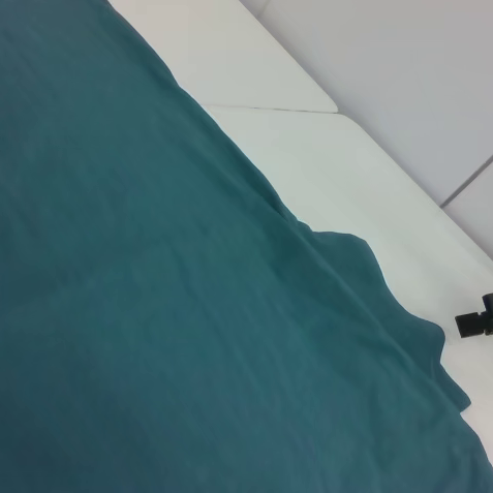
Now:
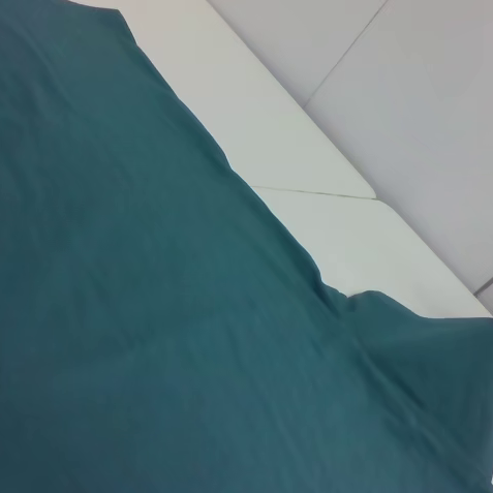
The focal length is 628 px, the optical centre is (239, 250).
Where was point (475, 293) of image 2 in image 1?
[442, 205]
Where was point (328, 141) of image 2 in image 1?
[285, 53]
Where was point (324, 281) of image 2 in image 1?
[283, 201]
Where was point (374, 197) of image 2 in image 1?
[336, 111]
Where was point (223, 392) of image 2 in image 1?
[174, 324]
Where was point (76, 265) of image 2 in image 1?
out of view
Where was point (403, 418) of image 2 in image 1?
[368, 336]
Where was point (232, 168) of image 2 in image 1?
[179, 85]
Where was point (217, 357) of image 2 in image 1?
[166, 287]
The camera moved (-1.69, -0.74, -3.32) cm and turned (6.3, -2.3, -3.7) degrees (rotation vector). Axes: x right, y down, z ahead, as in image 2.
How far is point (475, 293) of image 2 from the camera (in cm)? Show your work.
In image 1: (442, 205)
Lens distortion: small
Without the rotation = (442, 205) rotated by (-6.3, 2.3, 3.7) degrees = (470, 288)
Parallax in x = 470 − 475 = -5 px, too small to triangulate
Depth ≈ 81.7 cm
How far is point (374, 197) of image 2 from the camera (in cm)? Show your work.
In image 1: (336, 111)
Lens distortion: small
Without the rotation = (336, 111) rotated by (-6.3, 2.3, 3.7) degrees = (367, 188)
Parallax in y = 188 − 197 = -9 px, too small to triangulate
Depth ≈ 86.0 cm
